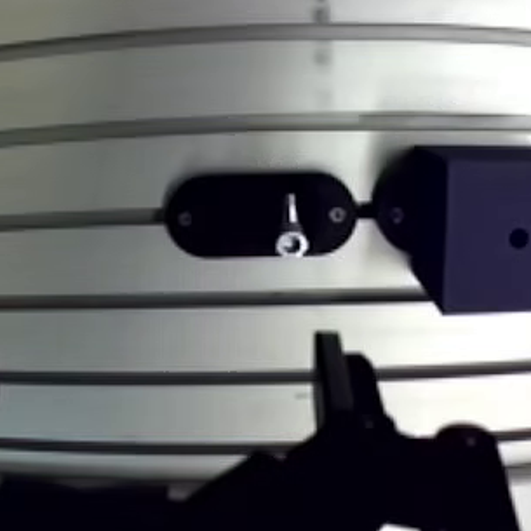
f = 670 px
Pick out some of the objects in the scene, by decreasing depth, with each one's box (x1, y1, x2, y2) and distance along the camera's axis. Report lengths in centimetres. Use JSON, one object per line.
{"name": "black oval plate", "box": [164, 172, 357, 258], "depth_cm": 35.5}
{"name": "silver metal peg", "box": [275, 193, 310, 258], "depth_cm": 32.7}

